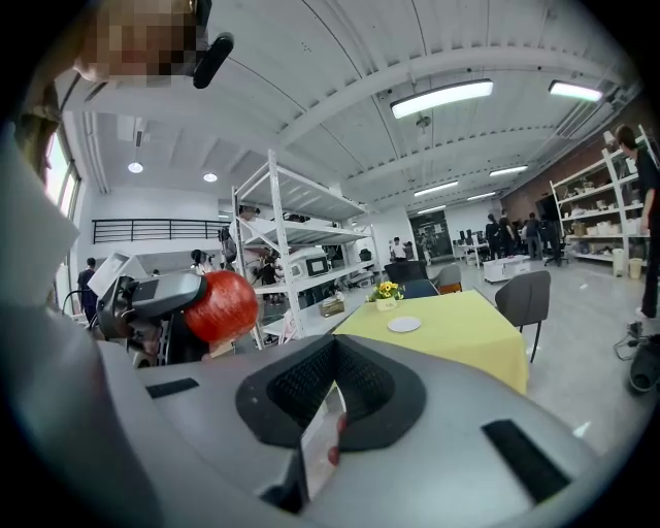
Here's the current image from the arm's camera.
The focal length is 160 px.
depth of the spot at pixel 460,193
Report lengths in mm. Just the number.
4283
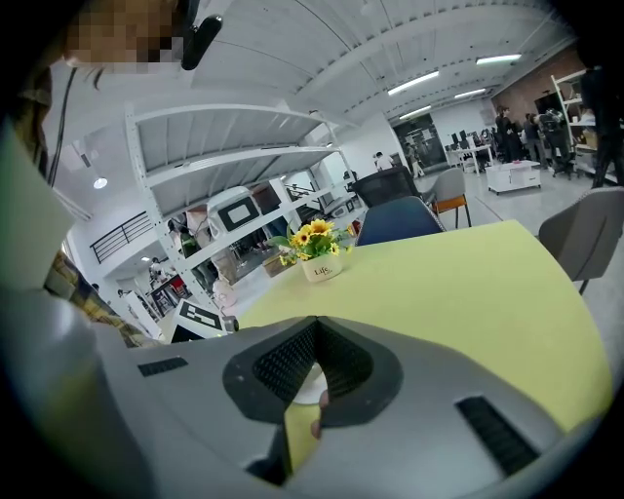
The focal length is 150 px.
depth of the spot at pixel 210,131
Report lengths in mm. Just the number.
825
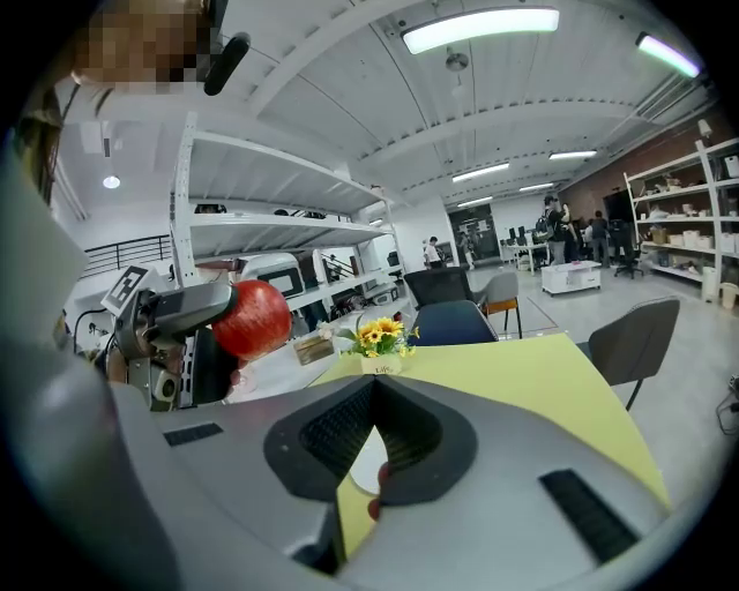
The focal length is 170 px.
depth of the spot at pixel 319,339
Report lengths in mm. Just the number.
945
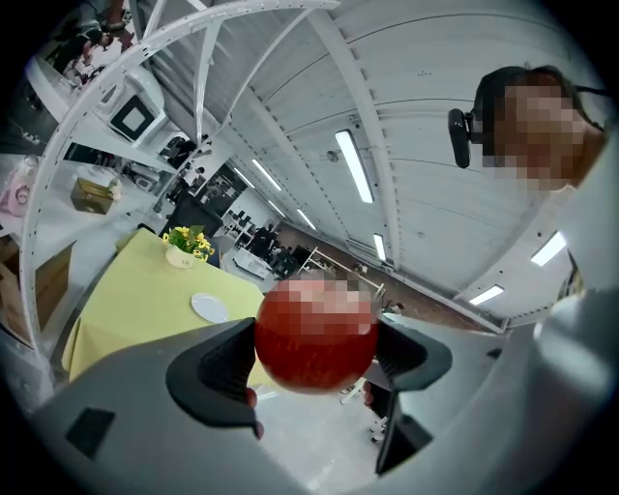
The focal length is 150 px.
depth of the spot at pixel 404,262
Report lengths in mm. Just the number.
3942
